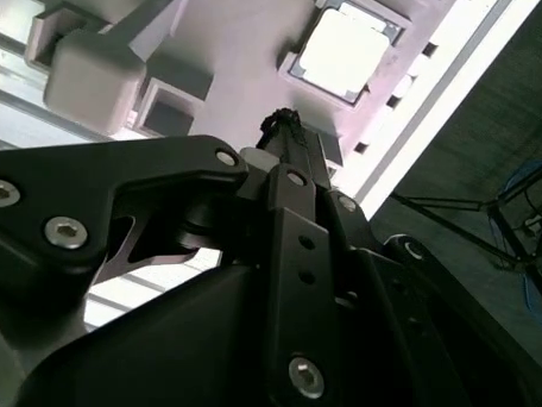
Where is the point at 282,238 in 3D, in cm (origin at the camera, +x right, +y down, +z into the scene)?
(0.2, 0.7, 9.4)

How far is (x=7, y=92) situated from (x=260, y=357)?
0.32 m

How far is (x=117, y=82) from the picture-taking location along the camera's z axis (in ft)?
0.52

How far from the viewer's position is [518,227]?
139.2 centimetres

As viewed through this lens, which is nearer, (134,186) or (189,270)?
(134,186)

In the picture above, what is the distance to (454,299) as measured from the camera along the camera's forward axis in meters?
0.11

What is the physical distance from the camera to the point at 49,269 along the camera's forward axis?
6.9 centimetres

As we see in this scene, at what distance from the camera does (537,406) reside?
87mm

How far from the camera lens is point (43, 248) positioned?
0.07 m

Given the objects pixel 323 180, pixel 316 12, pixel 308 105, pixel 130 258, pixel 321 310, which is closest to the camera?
pixel 321 310

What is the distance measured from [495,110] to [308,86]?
3.575 ft

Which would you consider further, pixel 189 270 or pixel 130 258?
pixel 189 270

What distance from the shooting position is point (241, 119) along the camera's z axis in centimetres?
31.8

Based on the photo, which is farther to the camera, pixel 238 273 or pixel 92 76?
pixel 92 76

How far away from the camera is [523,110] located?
1212 mm

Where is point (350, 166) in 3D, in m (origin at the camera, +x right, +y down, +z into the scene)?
(0.057, -0.028, 0.344)

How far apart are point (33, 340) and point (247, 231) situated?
5.6 cm

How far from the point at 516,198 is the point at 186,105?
49.39 inches

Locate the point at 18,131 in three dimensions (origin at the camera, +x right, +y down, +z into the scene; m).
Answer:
(-0.183, -0.052, 0.331)

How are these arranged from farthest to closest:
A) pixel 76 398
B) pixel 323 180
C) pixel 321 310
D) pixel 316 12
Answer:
1. pixel 316 12
2. pixel 323 180
3. pixel 321 310
4. pixel 76 398

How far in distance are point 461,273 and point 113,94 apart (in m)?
1.54

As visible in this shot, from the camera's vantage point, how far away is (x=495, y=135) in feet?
4.12

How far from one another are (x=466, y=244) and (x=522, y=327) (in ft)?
1.50
